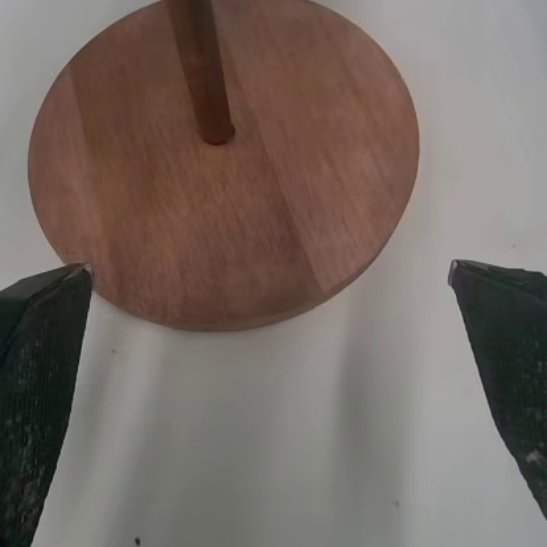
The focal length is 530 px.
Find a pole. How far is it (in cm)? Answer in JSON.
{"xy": [190, 20], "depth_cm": 13.3}
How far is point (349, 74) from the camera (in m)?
0.19
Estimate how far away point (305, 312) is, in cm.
17.0
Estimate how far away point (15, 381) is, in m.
0.07
